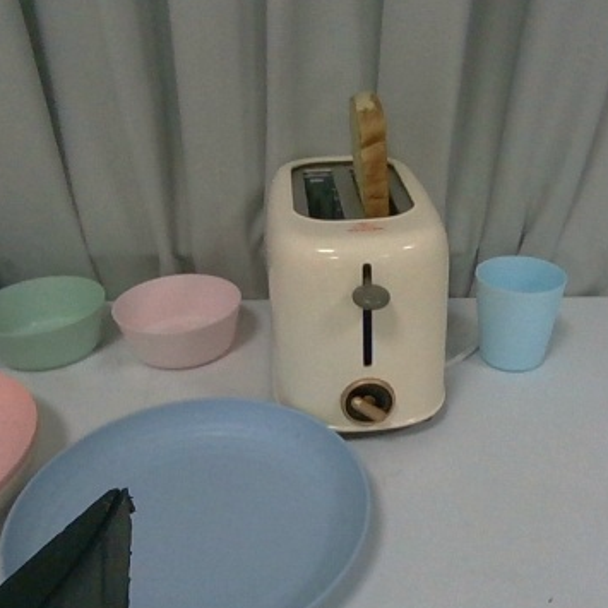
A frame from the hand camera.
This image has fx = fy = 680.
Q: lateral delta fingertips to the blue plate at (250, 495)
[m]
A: left by 0.06 m
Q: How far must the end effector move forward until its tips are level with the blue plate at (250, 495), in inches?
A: 11 in
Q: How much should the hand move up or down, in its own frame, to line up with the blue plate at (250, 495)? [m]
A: down by 0.26 m
